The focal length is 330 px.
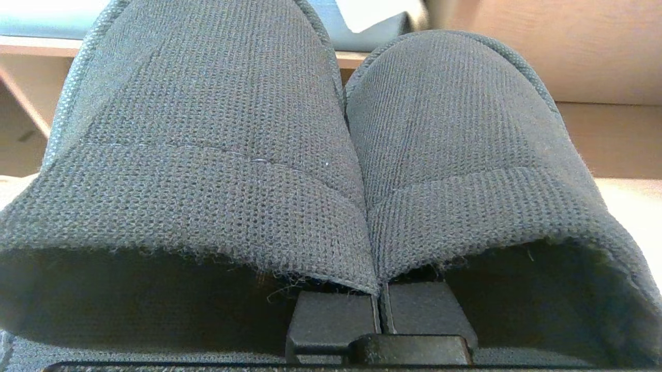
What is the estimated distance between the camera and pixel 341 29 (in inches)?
22.12

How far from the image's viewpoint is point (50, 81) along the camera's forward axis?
67.6cm
